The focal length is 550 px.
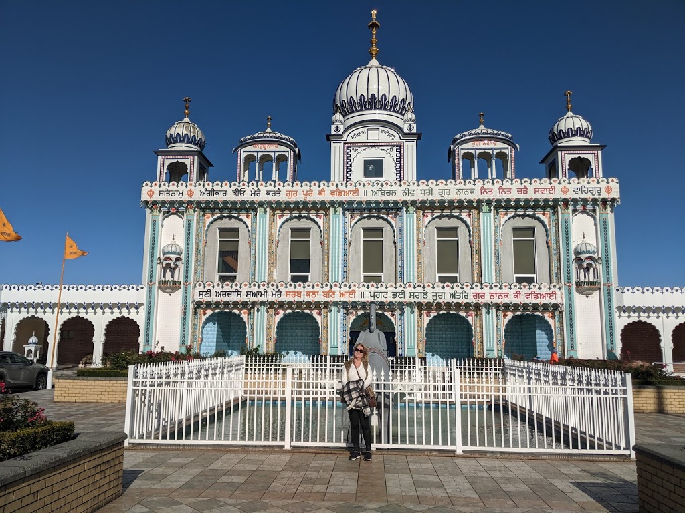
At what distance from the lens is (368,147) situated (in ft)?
86.3

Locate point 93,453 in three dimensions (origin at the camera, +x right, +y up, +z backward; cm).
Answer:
(-258, -205, -574)

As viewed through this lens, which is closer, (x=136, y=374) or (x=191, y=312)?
(x=136, y=374)

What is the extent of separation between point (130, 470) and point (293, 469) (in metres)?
2.20

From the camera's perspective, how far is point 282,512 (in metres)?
5.75

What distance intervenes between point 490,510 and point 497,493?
0.72m

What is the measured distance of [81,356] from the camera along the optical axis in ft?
96.8

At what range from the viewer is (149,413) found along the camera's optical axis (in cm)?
959

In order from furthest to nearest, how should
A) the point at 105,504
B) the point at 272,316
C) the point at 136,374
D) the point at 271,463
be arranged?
1. the point at 272,316
2. the point at 136,374
3. the point at 271,463
4. the point at 105,504

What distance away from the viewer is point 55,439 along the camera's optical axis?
18.7ft

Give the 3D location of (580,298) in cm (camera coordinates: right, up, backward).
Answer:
(1001, -175, -2317)

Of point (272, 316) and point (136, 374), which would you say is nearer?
point (136, 374)

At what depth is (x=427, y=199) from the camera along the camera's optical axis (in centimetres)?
2422

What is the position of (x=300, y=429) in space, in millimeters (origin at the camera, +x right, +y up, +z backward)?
(-862, -3565, -11383)

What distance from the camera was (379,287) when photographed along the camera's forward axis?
23.2 meters

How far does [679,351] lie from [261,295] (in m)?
19.2

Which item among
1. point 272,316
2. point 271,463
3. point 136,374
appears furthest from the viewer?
point 272,316

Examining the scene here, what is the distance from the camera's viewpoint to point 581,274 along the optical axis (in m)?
23.2

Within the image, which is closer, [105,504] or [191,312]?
[105,504]

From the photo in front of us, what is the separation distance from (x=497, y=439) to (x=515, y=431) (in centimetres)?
113

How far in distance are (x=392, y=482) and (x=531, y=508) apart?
171cm

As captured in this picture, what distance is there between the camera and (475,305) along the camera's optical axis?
907 inches

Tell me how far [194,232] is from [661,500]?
21951 mm
